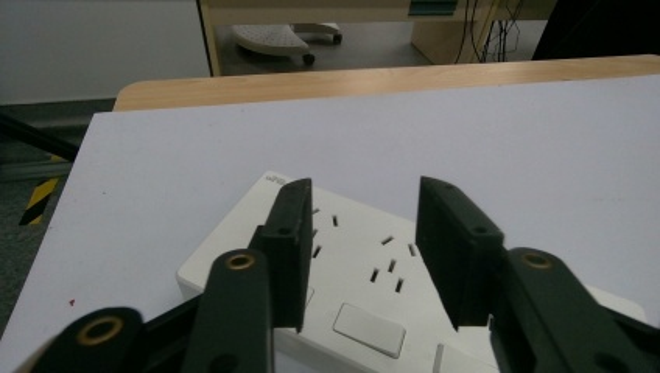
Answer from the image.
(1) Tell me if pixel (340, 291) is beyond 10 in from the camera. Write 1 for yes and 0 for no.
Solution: 0
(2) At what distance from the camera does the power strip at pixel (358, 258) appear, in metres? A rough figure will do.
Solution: Estimated at 0.17 m.
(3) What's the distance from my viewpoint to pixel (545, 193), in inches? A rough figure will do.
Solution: It's roughly 10 in from the lens.
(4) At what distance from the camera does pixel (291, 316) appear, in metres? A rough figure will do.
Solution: Somewhere near 0.08 m.
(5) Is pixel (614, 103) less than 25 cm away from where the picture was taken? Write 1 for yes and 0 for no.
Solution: 0
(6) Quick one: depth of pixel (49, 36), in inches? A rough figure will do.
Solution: 43 in.
